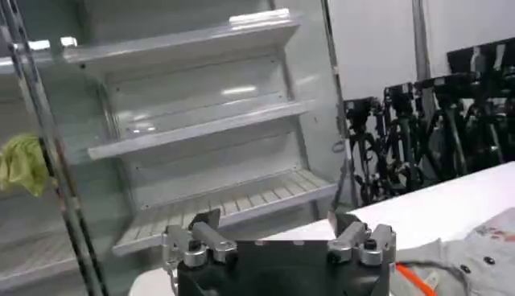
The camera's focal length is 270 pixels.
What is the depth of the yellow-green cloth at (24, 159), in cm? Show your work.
Actual span ≈ 17.2 cm
Endpoints: (24, 134), (24, 187)
Span in the image = 187 - 134 = 53 px
Depth = focal length · actual span / span in the image = 270 · 17.2 / 53 = 87.6 cm
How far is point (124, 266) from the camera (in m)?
1.065
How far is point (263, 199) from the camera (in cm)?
113.7
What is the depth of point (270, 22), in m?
1.038
